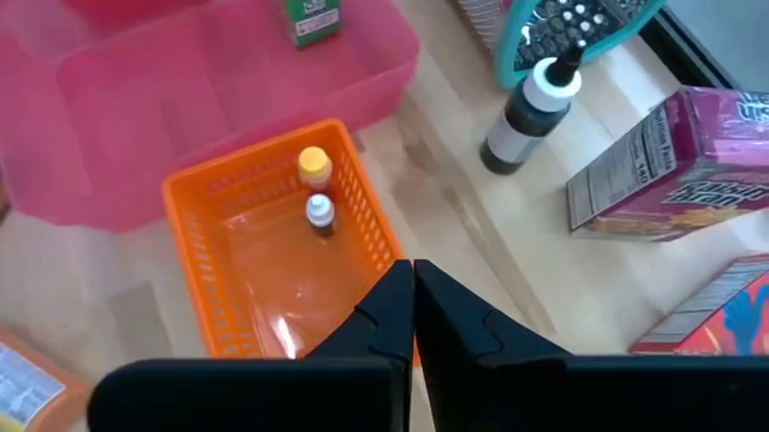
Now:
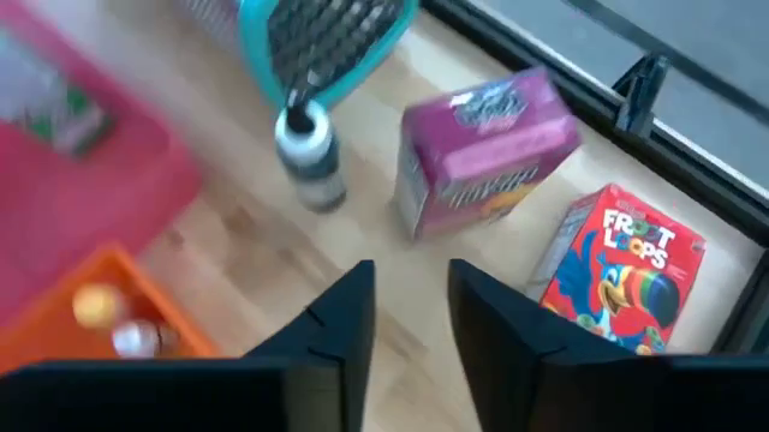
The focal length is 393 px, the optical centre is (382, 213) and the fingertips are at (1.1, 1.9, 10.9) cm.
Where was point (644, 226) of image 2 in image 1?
out of view
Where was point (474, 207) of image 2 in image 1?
[672, 211]
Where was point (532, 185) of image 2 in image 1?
[735, 214]
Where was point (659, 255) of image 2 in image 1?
out of view
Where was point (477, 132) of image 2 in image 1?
[756, 125]
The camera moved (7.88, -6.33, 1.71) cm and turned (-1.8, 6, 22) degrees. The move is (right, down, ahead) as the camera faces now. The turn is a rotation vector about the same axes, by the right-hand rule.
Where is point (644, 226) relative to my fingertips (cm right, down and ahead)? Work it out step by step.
Match in image 1: out of view, so can't triangulate
Depth ≈ 24.5 cm
Right of the camera ≈ 16.6 cm
Down from the camera ≈ 0.8 cm
Offset = (right, down, depth) - fingertips = (16.6, 0.8, 24.5) - (1.1, 1.9, 10.9) = (15.5, -1.1, 13.6) cm
Between the fingers? no
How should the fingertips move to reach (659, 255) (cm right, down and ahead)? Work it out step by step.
Match in image 1: out of view, so can't triangulate
Depth ≈ 24.0 cm
Right of the camera ≈ 17.2 cm
Down from the camera ≈ 2.6 cm
Offset = (right, down, depth) - fingertips = (17.2, 2.6, 24.0) - (1.1, 1.9, 10.9) = (16.1, 0.7, 13.1) cm
Between the fingers? no
